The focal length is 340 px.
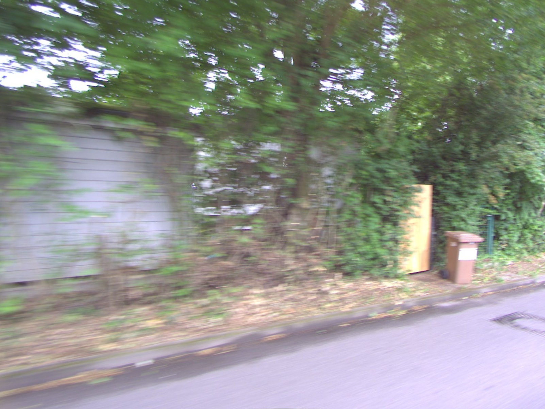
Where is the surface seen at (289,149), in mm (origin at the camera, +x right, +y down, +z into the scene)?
(274, -875, 5533)

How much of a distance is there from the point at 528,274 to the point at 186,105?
7.57 meters

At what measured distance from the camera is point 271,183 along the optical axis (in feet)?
16.0

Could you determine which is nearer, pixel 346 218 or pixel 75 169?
pixel 75 169

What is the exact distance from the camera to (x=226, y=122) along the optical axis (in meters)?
4.21

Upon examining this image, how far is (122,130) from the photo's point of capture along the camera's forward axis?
149 inches

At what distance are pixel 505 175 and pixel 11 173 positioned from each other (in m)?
9.11

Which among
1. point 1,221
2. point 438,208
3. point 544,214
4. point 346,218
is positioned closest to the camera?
point 1,221

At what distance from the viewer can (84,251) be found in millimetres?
4379

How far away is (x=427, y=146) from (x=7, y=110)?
6770mm

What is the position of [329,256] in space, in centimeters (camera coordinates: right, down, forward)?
(94, 82, 543)

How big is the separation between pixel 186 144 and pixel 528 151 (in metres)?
7.03

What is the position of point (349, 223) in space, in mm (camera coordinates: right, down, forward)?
(1346, 310, 5831)

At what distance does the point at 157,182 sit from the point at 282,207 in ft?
6.69

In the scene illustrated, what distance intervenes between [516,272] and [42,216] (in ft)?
28.0

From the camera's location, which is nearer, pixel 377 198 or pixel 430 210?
pixel 377 198

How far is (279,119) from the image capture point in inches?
174

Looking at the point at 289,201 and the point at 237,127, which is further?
the point at 289,201

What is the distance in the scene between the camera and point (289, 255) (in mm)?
5313

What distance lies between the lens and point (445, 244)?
6.40 metres

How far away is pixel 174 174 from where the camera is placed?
4.05 meters

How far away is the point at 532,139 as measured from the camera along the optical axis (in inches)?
278

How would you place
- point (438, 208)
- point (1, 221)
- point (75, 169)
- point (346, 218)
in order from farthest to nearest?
point (438, 208) > point (346, 218) > point (75, 169) > point (1, 221)
